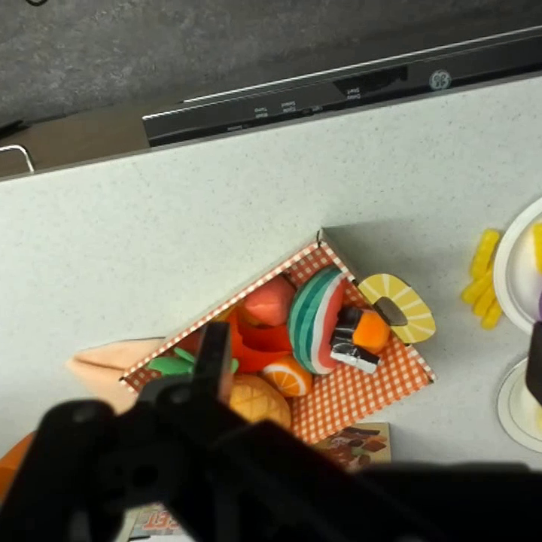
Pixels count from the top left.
camera depth of the checkered basket: 565 mm.
the white plate seen at <504, 264>–the orange slice seen at <288, 376> distance: 251 mm.
lens-to-watermelon slice seen at <312, 316> distance: 553 mm.
width of the watermelon slice seen at <312, 316>: 49 mm.
the white plate depth value: 533 mm.
